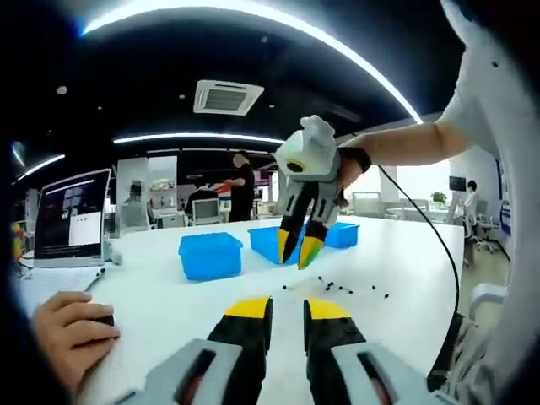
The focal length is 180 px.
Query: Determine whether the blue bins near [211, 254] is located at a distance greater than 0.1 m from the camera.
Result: Yes
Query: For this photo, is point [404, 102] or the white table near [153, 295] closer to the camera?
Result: white table near [153, 295]
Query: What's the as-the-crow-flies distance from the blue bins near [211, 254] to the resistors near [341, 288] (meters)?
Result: 0.219
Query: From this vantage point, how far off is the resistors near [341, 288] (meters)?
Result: 0.238
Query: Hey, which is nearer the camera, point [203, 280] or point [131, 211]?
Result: point [203, 280]
